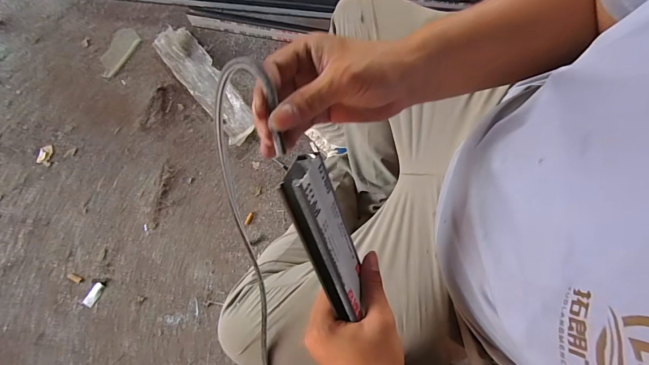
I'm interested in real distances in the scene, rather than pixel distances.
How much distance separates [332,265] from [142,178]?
2.277 ft

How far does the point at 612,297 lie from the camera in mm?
179

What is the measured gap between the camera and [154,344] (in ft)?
2.37

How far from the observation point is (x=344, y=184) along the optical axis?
2.254 feet

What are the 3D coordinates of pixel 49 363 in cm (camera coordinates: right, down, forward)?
(-59.8, 39.4, 71.9)

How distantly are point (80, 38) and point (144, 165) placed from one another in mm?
418

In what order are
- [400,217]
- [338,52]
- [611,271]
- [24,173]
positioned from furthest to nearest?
[24,173] > [400,217] > [338,52] > [611,271]

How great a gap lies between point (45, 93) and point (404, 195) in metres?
0.96

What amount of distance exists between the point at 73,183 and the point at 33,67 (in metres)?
0.36

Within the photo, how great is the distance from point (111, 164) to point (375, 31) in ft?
2.28

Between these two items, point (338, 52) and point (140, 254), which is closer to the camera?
point (338, 52)

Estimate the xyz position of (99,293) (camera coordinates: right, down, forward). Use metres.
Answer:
(-0.510, 0.253, 0.750)

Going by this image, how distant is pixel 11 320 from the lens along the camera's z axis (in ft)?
2.41

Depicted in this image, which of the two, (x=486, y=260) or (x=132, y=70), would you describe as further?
(x=132, y=70)

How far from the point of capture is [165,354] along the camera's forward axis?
72.0cm

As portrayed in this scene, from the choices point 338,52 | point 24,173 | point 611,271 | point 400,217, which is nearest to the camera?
point 611,271

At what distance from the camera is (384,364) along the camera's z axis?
29.8 centimetres

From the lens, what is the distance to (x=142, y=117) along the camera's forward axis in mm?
839

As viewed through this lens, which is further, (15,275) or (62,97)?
(62,97)

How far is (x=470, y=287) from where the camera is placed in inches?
12.25

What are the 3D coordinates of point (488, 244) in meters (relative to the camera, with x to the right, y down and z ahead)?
(0.139, 0.052, 0.281)

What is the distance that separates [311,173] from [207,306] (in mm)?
613

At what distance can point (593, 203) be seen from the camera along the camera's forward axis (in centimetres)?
20.8
